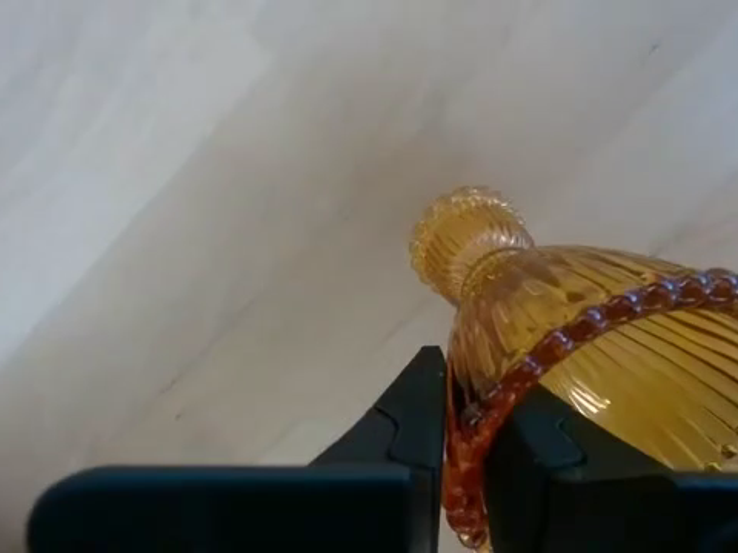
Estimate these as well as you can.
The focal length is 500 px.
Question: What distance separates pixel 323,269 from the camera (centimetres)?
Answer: Approximately 18.2 centimetres.

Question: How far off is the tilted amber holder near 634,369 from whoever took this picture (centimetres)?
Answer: About 10.7 centimetres from the camera.

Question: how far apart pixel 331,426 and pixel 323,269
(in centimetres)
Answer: approx 6.8 centimetres

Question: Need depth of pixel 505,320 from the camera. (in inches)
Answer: The depth is 3.5 inches.

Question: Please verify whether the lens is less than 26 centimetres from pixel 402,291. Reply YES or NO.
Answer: YES

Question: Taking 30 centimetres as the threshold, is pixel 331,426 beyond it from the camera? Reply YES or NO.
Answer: NO

